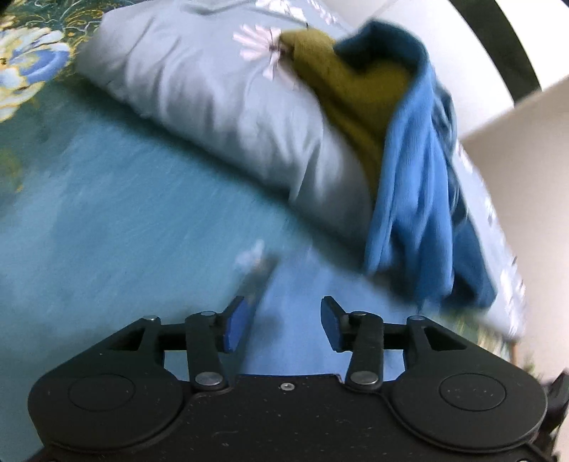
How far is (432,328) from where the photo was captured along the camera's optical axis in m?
0.084

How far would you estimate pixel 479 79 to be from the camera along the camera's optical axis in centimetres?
111.2

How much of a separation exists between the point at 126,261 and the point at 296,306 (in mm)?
151

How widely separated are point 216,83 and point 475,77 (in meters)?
1.758

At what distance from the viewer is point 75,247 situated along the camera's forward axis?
0.140 m

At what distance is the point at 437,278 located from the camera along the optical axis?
24.8cm

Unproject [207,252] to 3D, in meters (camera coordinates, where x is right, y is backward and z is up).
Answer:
(-0.066, -0.206, -0.012)

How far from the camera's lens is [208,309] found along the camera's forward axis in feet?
0.620

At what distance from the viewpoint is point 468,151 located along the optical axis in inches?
103.58

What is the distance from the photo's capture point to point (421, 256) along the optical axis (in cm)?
26.2

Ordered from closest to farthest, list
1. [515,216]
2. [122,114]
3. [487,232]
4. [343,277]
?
1. [122,114]
2. [343,277]
3. [487,232]
4. [515,216]

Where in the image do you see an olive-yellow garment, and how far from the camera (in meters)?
(349, 85), 0.249 meters

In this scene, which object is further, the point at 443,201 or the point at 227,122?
the point at 443,201

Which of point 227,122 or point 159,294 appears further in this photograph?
point 227,122

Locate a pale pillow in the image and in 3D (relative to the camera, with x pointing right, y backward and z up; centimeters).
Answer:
(199, 92), at (-7.1, -17.9, 11.4)

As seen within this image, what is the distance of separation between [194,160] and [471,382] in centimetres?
24.8

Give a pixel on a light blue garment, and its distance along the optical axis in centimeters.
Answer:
(294, 320), 23.2 centimeters

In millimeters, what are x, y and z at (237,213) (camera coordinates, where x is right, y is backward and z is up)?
(-47, -237, 22)

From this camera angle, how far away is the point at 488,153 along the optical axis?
2.354m

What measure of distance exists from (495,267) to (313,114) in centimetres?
75.3
